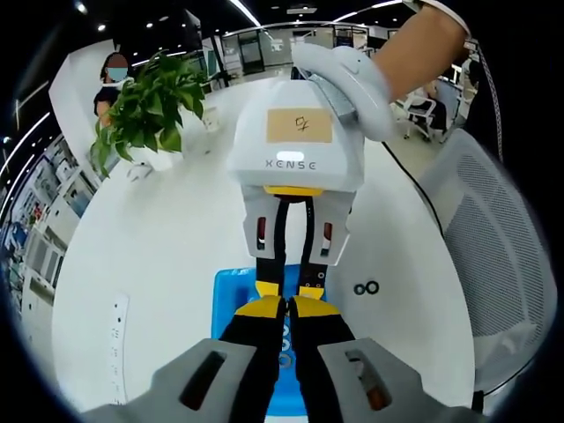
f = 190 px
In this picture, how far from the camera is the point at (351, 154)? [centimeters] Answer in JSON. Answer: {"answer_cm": 7.1}
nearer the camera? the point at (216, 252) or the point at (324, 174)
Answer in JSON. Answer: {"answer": "point at (324, 174)"}
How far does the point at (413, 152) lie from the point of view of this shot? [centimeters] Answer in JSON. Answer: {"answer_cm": 155.3}
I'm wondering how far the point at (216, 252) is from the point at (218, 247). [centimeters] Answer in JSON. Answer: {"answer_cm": 1.0}
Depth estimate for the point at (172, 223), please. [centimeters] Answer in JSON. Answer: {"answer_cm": 33.2}
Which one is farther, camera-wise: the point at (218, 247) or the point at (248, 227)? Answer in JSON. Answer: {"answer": "point at (218, 247)"}
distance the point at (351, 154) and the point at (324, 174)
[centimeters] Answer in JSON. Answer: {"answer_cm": 1.5}
